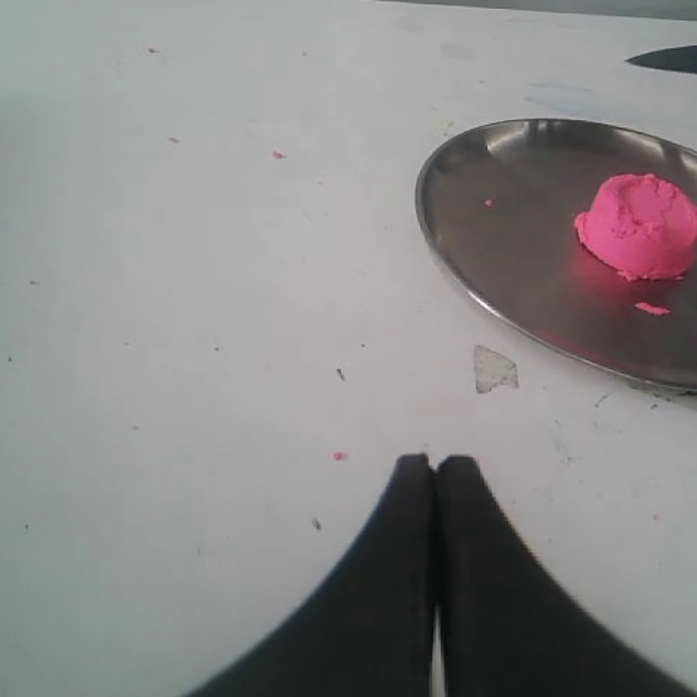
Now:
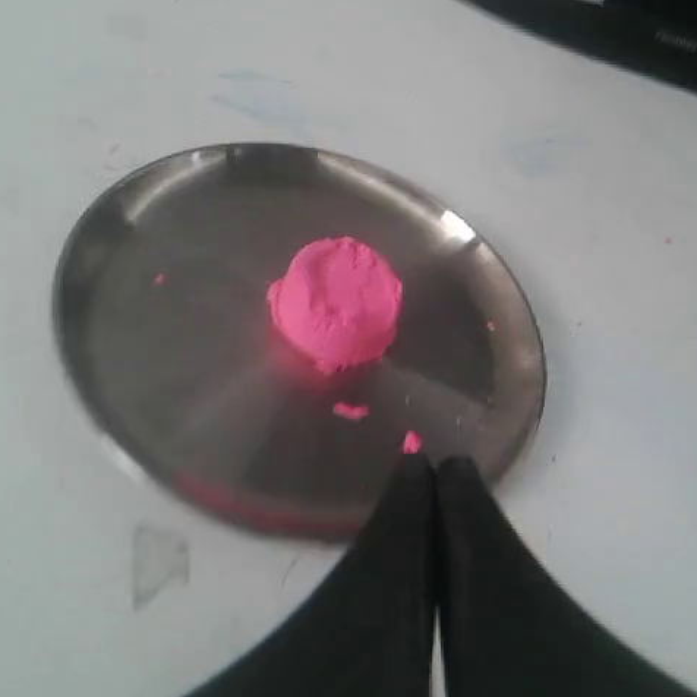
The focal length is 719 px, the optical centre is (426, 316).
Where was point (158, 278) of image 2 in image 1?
[489, 199]
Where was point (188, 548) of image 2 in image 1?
[516, 370]
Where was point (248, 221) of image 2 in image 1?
[558, 172]
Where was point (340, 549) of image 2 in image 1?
[647, 396]
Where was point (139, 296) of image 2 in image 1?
[475, 208]
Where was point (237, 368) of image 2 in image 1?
[552, 263]
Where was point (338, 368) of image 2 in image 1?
[640, 277]
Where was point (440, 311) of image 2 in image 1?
out of view
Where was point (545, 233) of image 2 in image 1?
out of view
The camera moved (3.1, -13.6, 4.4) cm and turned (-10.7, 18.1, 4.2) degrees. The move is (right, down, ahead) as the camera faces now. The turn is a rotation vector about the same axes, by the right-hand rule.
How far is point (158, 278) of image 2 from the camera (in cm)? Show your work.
In image 1: (489, 199)
Lens distortion: small
With the camera's turn undone = (489, 199) rotated by (10.7, -18.1, -4.2) degrees = (241, 53)
Shift in y = 53 - 278 = -225 px
Pixels from centre = 53 - 316 = -263 px
Depth = (focal length × move down - pixels from centre × move ahead) / shift = (719 × (-13.6) - (-263) × 4.4) / (-225) = (-9778.4 - (-1157.2)) / (-225) = -8621.2 / (-225) = 38.3 cm
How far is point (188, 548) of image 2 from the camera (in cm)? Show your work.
In image 1: (516, 370)
Lens distortion: small
With the camera's turn undone = (516, 370) rotated by (10.7, -18.1, -4.2) degrees = (285, 236)
Shift in y = 236 - 548 = -312 px
Pixels from centre = 236 - 316 = -80 px
Depth = (focal length × move down - pixels from centre × move ahead) / shift = (719 × (-13.6) - (-80) × 4.4) / (-312) = (-9778.4 - (-352)) / (-312) = -9426.4 / (-312) = 30.2 cm
